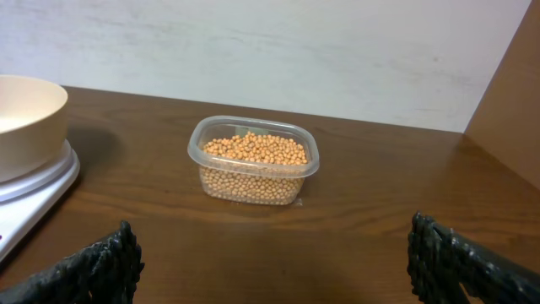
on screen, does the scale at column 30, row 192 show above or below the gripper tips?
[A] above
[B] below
A
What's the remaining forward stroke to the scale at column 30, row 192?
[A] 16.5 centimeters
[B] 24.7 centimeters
A
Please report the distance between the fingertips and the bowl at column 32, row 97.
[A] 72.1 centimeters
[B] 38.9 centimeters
B
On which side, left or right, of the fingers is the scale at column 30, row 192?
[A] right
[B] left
B
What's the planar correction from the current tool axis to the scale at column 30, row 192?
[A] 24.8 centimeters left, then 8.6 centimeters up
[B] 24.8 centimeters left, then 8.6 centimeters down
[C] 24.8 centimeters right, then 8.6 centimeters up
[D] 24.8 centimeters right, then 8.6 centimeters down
B
